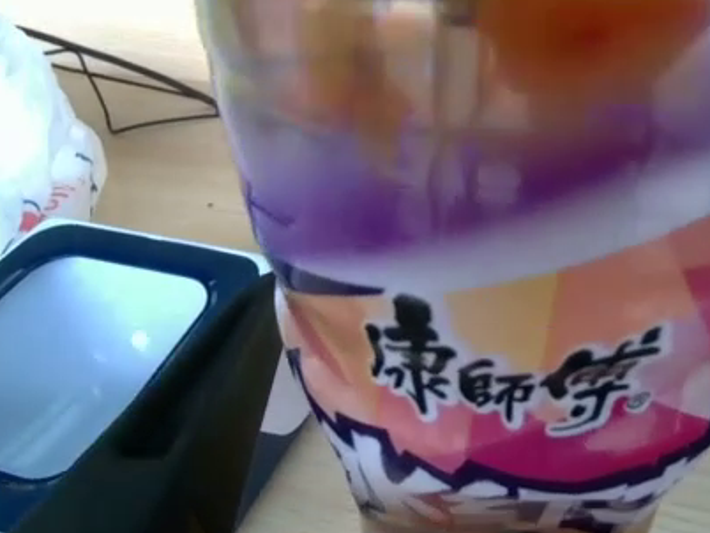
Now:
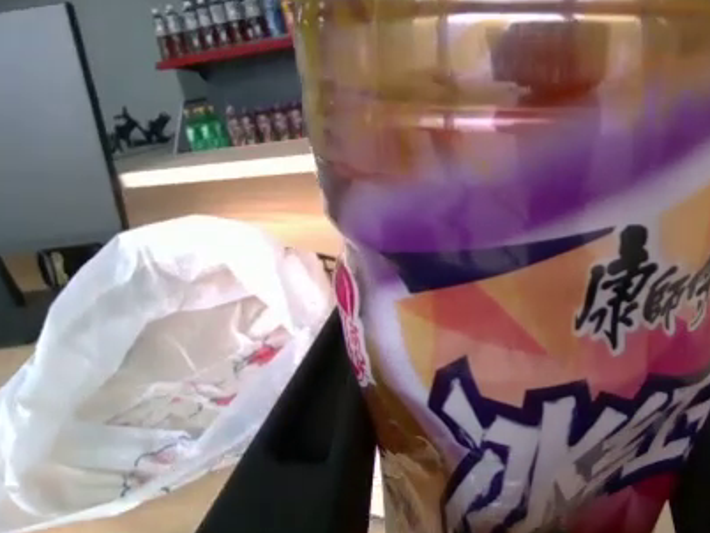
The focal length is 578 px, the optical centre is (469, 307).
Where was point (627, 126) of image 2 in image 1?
moved
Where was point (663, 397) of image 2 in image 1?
on the gripper
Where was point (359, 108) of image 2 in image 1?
moved
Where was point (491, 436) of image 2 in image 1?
moved
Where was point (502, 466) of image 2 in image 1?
moved
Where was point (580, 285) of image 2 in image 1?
moved
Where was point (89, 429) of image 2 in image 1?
out of view
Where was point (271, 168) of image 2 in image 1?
out of view
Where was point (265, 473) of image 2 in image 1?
on the gripper
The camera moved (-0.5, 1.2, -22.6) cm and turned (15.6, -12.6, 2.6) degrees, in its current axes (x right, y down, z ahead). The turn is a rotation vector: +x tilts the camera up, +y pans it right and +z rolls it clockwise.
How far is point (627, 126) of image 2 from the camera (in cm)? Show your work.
Match in image 1: it moved, so can't triangulate
Depth ≈ 5.7 cm
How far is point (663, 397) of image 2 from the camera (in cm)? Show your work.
Match in image 1: it moves with the camera, so can't triangulate
Depth ≈ 7.6 cm
